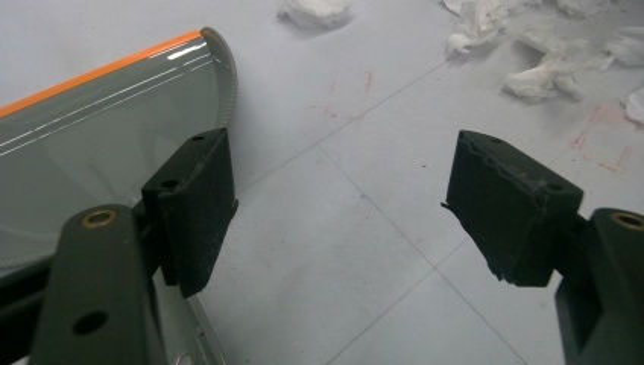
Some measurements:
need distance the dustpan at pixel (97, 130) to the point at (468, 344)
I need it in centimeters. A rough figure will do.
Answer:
23
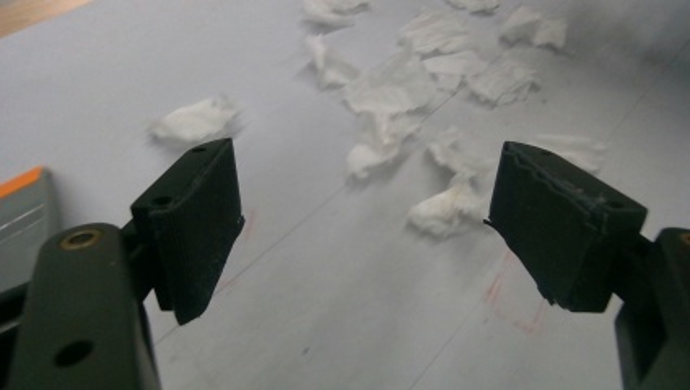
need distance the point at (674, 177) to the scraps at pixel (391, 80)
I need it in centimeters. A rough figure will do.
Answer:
18
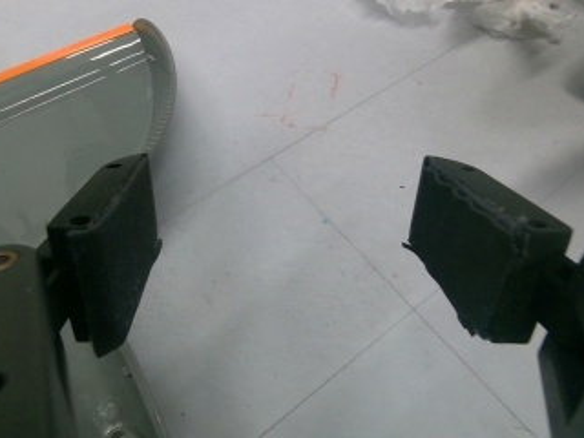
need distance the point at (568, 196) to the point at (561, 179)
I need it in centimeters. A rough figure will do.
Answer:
1
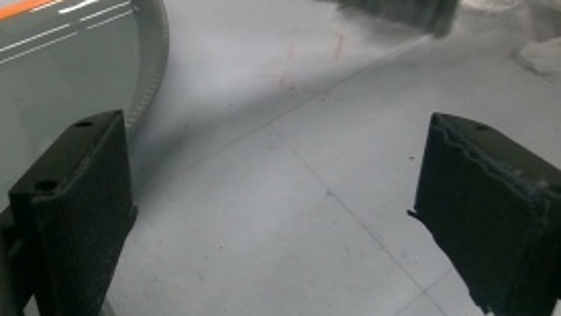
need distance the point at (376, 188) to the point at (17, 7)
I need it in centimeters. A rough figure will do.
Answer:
21
